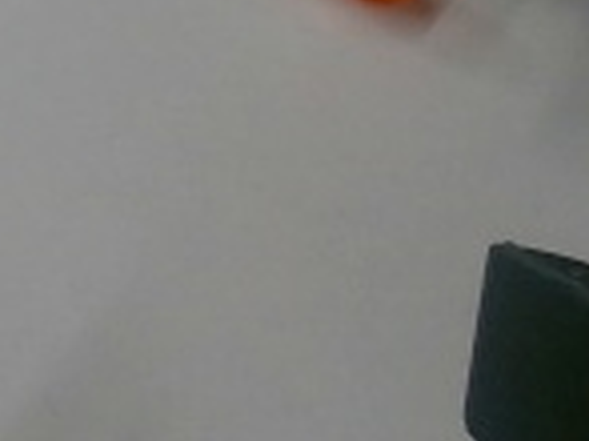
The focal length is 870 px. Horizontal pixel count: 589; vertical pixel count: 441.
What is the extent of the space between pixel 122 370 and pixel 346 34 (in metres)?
0.155

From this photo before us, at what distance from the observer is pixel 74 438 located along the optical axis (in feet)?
0.546

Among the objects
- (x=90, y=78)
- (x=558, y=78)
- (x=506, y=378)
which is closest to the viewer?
(x=506, y=378)

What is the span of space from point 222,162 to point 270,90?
0.124 feet

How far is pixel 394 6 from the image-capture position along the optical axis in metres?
0.315

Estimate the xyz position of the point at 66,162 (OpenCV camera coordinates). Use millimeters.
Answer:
(-58, -15, 217)

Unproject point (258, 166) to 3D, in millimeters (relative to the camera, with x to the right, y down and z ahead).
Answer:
(-11, -14, 239)

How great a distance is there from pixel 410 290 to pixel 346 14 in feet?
0.383

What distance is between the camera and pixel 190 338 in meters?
0.192

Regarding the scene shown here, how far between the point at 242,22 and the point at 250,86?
32 mm

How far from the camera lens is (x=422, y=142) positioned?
268 mm

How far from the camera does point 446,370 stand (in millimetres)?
211

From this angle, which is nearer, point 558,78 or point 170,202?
point 170,202

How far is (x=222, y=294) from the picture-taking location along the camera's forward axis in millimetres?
204

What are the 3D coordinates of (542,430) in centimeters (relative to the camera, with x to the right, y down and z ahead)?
(2.6, 2.3, 9.9)

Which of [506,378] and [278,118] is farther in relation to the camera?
[278,118]

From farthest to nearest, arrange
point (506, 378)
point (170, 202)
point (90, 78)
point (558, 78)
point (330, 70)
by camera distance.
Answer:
point (558, 78), point (330, 70), point (90, 78), point (170, 202), point (506, 378)

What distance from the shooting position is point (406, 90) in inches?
11.18

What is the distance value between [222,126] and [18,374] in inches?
3.96

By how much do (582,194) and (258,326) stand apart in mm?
119

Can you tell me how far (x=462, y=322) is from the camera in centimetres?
22.4

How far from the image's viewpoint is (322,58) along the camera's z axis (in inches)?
11.09

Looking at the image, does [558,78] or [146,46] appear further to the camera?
[558,78]
